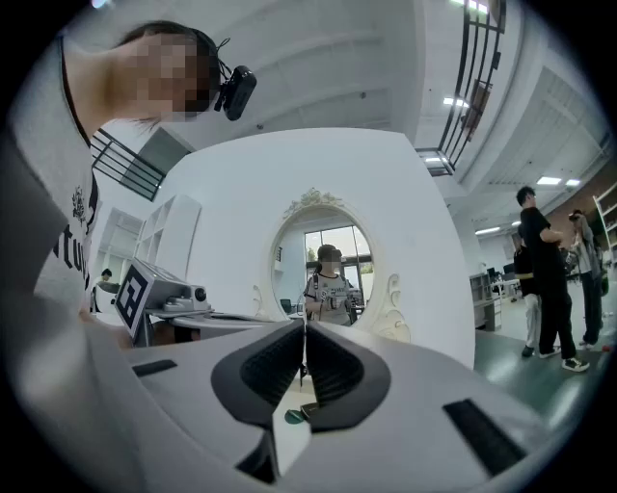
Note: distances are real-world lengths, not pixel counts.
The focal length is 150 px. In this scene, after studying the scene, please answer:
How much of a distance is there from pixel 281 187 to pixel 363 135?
2.075 ft

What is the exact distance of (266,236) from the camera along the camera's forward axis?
670 mm

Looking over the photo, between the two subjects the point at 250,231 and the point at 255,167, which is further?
the point at 255,167

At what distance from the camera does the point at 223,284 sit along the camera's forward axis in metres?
0.730

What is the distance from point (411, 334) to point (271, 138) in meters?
1.543

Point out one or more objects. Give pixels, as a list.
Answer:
- compact [294, 417]

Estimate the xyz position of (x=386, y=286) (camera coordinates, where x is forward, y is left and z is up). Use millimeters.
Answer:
(461, -262, -138)

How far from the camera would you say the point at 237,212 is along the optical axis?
0.865 metres

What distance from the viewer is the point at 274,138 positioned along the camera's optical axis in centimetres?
103.9

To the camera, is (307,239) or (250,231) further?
(250,231)

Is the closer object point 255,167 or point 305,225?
point 305,225

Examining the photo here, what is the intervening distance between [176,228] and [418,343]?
148.5 cm

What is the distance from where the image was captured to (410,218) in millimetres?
542

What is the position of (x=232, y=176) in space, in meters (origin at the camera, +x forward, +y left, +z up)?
(1.028, 0.619, 0.561)

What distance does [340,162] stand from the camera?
29.21 inches

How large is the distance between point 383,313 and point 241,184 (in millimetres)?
1126

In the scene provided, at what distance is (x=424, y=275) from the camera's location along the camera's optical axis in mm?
461

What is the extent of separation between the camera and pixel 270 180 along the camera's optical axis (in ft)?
2.823
